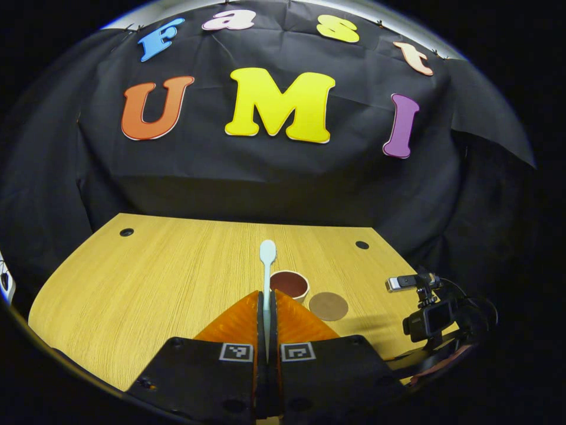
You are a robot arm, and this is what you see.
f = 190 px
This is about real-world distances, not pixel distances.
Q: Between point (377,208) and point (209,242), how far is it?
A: Approximately 24.5 inches
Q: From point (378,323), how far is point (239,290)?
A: Approximately 11.9 inches
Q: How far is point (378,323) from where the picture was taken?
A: Approximately 11.2 inches
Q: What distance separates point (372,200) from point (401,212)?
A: Approximately 6.1 inches
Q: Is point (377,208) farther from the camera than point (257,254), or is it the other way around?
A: Point (377,208)
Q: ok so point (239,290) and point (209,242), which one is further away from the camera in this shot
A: Point (209,242)
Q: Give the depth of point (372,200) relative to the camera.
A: Approximately 26.4 inches
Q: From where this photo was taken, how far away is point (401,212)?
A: Approximately 26.7 inches
